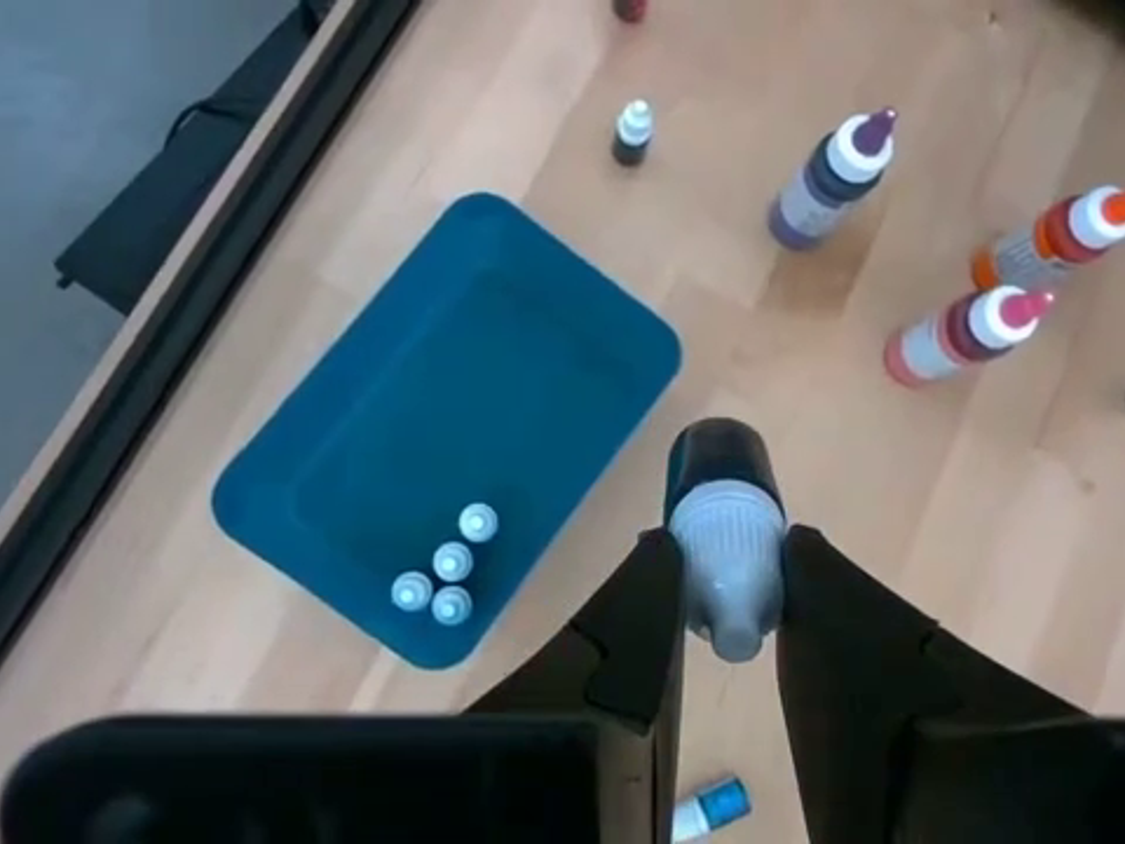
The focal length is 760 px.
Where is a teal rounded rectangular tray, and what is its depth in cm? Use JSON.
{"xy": [521, 329], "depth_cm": 40.7}
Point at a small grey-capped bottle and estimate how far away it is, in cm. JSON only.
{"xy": [725, 528], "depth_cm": 10.2}
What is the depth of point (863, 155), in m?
0.349
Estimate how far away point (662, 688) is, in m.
0.063
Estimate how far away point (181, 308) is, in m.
0.366
